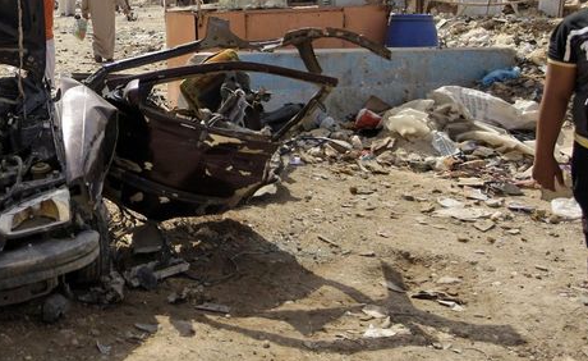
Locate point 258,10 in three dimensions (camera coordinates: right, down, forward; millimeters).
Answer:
(-477, -2298, 11378)

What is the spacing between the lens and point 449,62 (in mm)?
10417

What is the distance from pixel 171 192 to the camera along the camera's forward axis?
16.8 ft

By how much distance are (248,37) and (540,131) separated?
25.9 ft

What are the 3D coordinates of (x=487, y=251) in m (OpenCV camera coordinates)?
(1.28, 0.47, 5.70)

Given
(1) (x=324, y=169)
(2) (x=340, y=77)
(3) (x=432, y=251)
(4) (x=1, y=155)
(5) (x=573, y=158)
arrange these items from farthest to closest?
(2) (x=340, y=77), (1) (x=324, y=169), (3) (x=432, y=251), (4) (x=1, y=155), (5) (x=573, y=158)

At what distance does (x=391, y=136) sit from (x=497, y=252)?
10.7 feet

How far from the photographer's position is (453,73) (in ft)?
34.3

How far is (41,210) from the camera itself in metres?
3.84

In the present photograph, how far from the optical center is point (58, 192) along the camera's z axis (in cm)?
389

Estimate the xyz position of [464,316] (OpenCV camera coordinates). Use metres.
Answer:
(0.90, 0.72, 4.57)

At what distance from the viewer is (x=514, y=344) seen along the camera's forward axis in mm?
4211

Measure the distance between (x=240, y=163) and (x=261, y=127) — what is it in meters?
1.22

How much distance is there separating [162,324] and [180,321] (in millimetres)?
97

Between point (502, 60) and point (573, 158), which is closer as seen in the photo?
point (573, 158)

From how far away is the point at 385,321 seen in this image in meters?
4.41

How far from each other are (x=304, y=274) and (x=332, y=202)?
65.4 inches

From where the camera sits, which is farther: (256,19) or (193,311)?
(256,19)

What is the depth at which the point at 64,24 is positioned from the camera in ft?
82.2

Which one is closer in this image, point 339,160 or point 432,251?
point 432,251

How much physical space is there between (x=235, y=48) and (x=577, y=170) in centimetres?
231

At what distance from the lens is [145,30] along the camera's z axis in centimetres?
2137

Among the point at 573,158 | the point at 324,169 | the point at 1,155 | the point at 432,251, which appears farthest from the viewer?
the point at 324,169
